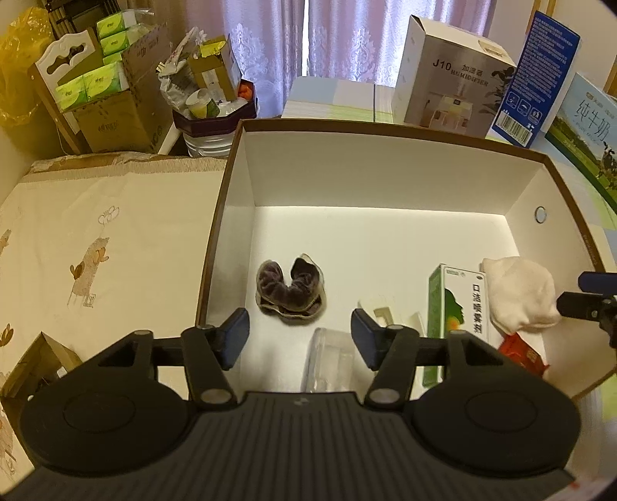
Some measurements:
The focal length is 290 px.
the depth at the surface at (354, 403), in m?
0.058 metres
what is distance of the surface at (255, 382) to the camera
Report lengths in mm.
211 millimetres
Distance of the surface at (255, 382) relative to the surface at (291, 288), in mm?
83 millimetres
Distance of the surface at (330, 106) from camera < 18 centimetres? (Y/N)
N
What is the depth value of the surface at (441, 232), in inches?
11.6 inches
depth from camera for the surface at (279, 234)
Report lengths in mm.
286 millimetres
